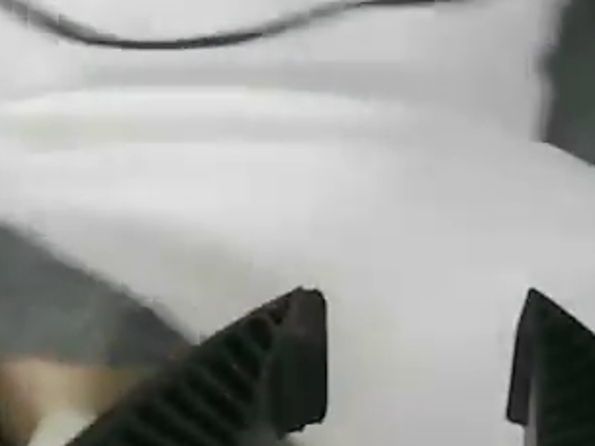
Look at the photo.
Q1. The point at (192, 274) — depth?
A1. 19.1 centimeters

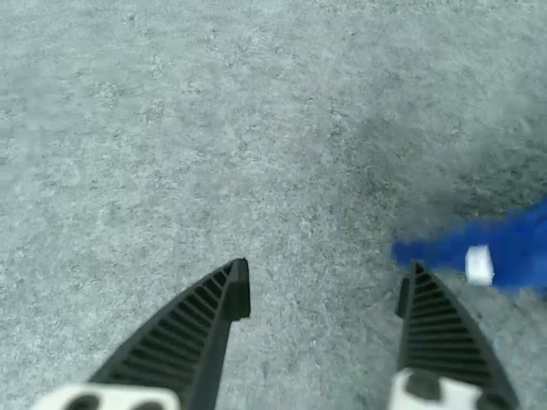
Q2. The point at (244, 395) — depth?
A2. 28.5 centimeters

